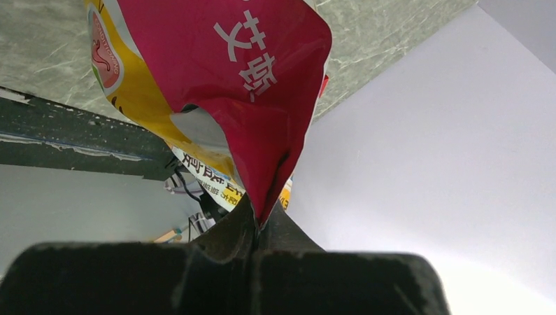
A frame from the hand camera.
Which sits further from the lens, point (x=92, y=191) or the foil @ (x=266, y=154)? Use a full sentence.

As for the foil @ (x=266, y=154) and point (x=92, y=191), the farther away is point (x=92, y=191).

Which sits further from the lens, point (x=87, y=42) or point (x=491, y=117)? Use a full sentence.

As for point (x=491, y=117) and point (x=87, y=42), the farther away is point (x=491, y=117).

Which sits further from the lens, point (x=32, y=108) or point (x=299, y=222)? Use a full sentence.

As for point (x=299, y=222) and point (x=32, y=108), the farther away is point (x=299, y=222).

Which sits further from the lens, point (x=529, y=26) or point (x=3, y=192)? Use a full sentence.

As for point (x=3, y=192) and point (x=529, y=26), the farther away is point (x=529, y=26).

